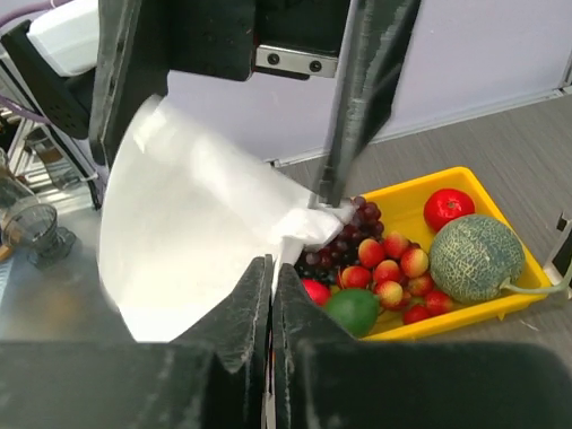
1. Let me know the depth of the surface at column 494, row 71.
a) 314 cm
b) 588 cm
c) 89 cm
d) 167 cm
c
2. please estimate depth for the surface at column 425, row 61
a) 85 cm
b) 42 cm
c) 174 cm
a
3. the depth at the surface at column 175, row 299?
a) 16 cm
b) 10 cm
a
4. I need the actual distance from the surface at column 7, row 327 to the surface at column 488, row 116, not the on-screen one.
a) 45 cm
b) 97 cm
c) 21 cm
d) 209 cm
b
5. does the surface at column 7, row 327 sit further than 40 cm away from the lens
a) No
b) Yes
b
